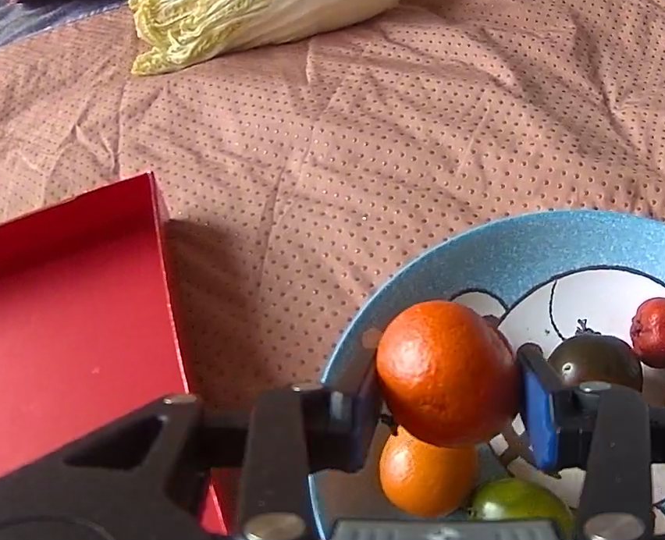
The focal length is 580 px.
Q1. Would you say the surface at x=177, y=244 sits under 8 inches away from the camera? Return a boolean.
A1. false

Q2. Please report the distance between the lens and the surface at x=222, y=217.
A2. 11.8 inches

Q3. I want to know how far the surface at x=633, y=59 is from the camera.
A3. 13.5 inches

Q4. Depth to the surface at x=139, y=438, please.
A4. 3.6 inches

